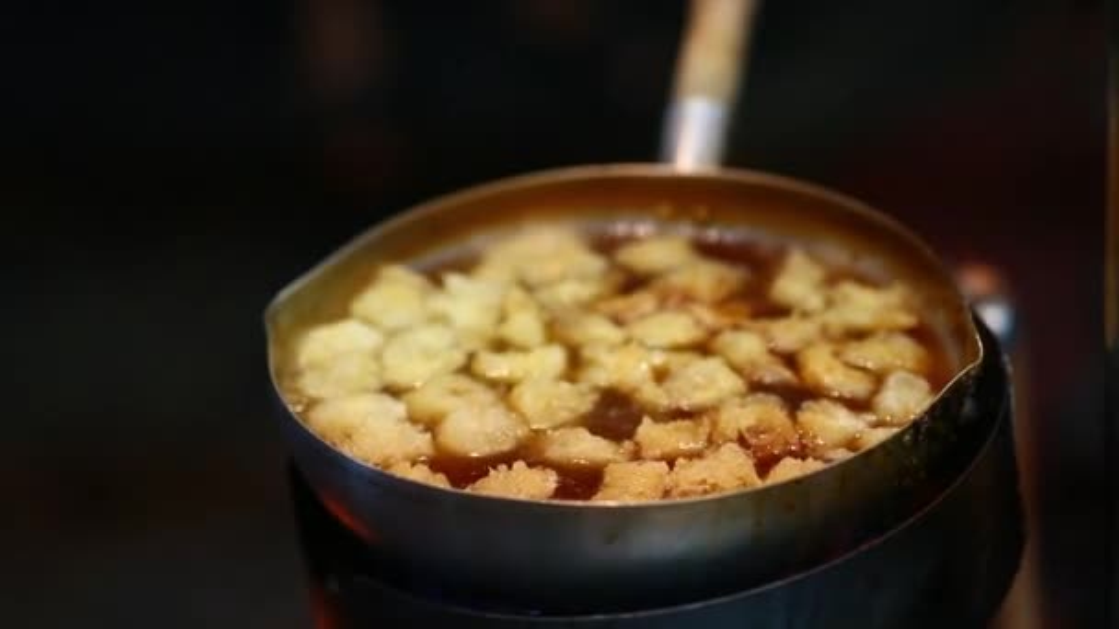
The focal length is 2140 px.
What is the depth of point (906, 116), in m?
0.757
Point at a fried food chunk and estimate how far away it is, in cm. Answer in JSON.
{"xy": [543, 256], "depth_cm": 57.6}
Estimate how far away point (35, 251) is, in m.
0.730
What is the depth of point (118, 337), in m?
0.670
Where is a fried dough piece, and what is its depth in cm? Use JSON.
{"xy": [370, 429], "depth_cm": 50.4}
